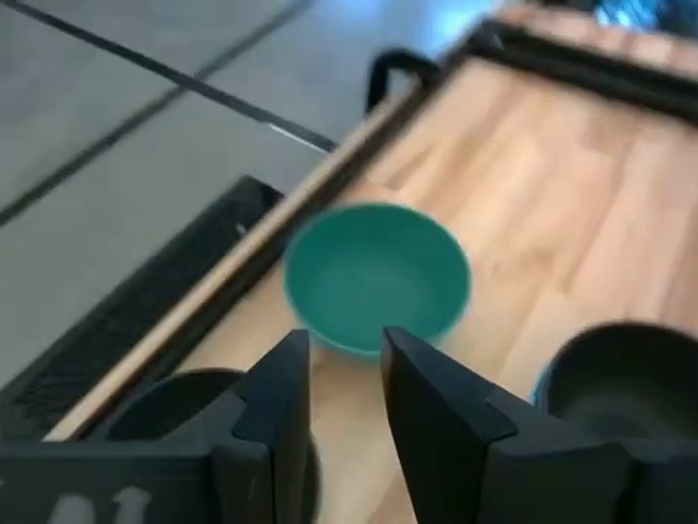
- In the camera view, which horizontal direction from the teal bowl near [377, 270] is the gripper in?
- left
- Compared with the black bowl near [639, 380], is the teal bowl near [377, 270] on the right or the left in the picture?
- left
- Which way, up or down in the image, would the teal bowl near [377, 270] have to slide to end up at the black bowl near [639, 380]?
- down
- i'm wondering: would 28 cm forward take the fingertips past the black bowl near [639, 380]? (yes/no)
- yes
- fingertips past the teal bowl near [377, 270] after moving the gripper 16 cm forward? (yes/no)
- no
